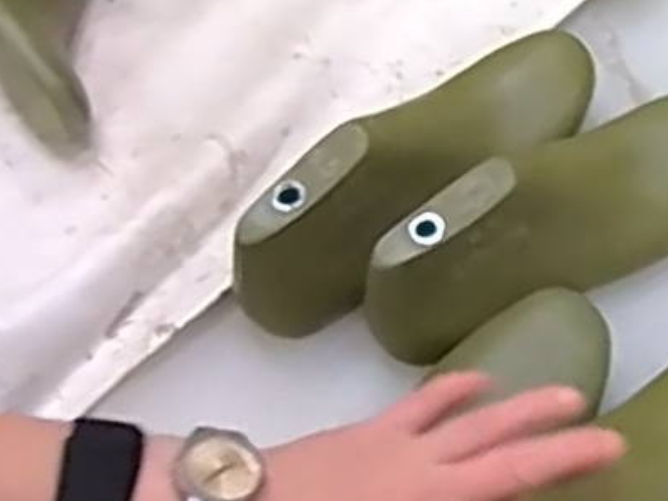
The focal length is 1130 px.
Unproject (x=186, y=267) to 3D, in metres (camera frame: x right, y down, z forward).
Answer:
(-0.075, 0.009, 0.630)

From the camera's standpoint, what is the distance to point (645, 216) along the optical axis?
56.6cm

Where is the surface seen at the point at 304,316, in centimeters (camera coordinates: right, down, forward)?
(-1.2, 3.3, 58.0)

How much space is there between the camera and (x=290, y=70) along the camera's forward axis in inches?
27.07

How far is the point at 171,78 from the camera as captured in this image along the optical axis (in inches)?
28.19

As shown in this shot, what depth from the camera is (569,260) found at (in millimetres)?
550

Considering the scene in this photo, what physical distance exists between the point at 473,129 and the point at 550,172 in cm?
9.0

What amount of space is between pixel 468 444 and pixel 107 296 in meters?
0.242

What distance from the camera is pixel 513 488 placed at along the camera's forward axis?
17.08 inches

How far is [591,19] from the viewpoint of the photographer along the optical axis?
691 mm

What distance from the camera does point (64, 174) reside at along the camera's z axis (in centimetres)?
68.4

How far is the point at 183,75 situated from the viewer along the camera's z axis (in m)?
0.716

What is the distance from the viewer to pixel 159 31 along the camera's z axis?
745 millimetres

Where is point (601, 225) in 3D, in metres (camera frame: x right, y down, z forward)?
(0.133, -0.012, 0.548)
